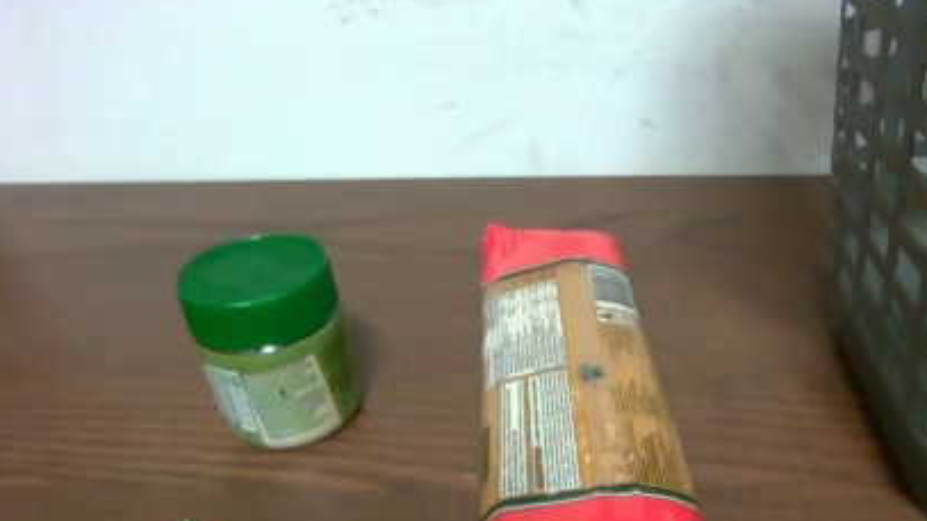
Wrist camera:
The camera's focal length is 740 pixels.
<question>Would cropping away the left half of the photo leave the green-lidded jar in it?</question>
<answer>No.</answer>
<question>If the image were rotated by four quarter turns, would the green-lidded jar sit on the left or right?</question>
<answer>Left.</answer>
